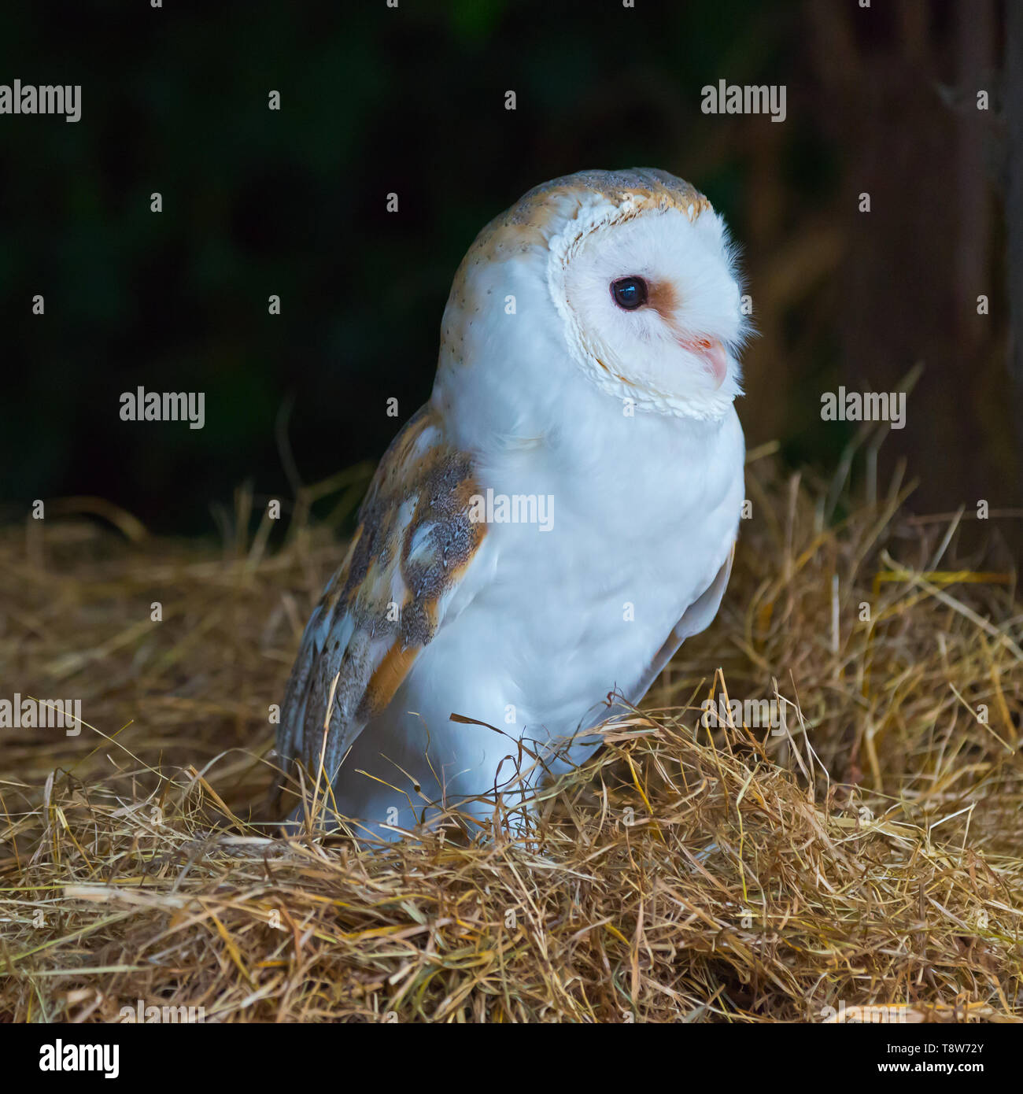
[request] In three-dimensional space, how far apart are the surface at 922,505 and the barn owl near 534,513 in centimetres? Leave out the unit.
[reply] 31.4
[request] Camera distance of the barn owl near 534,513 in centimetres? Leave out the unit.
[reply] 68.2
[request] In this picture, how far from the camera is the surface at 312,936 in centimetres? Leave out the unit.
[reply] 60.4
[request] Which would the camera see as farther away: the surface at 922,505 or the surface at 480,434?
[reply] surface at 922,505
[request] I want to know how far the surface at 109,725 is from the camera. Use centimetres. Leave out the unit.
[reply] 95.8
